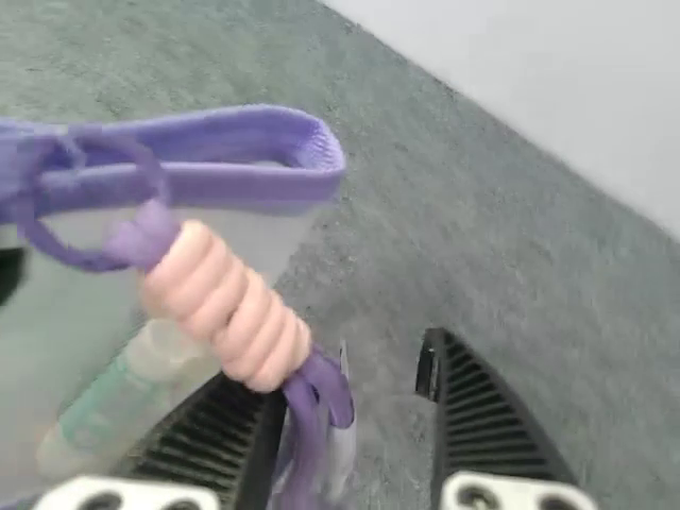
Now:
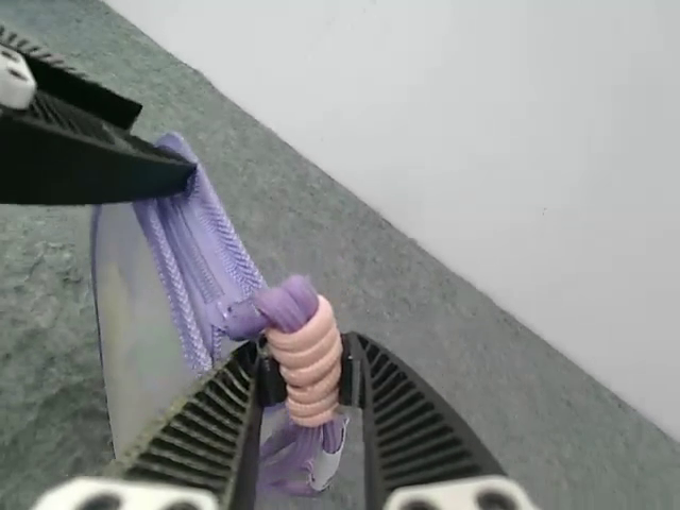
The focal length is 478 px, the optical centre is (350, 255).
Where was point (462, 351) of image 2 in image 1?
[621, 314]
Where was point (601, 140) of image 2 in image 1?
out of view
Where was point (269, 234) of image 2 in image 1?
[373, 186]
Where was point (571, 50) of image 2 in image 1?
out of view
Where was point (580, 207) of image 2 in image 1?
out of view
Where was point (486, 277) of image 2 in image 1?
[662, 209]
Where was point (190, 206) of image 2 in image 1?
moved
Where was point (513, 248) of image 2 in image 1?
out of view
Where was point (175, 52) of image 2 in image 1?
out of view
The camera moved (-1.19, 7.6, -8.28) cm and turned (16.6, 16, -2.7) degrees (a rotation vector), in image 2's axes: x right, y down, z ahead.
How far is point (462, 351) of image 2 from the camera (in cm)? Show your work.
Match in image 1: (621, 314)
Lens distortion: small
Corrected for the turn = (621, 314) rotated by (-16.6, -16, 2.7) degrees = (473, 459)
Disparity in y = 459 - 351 = 108 px
Pixels from centre = 459 - 255 = 204 px
Depth = (focal length × move down - pixels from centre × move ahead) / disparity = (478 × 7.6 - 204 × (-8.28)) / 108 = (3632.8 - (-1689.12)) / 108 = 5321.92 / 108 = 49.3 cm
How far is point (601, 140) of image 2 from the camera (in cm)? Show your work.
Match in image 1: out of view, so can't triangulate
Estimated depth ≈ 44.1 cm
